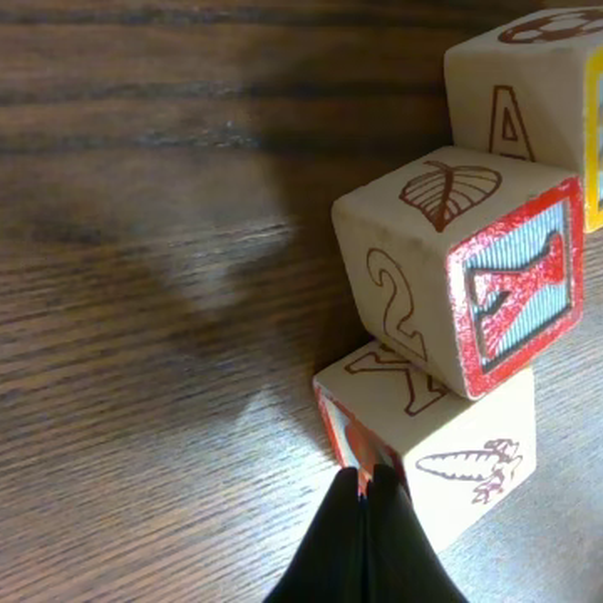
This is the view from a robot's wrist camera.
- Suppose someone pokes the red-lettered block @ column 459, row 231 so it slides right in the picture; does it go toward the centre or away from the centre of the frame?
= away from the centre
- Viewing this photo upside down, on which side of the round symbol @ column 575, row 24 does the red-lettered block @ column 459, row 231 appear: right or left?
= right
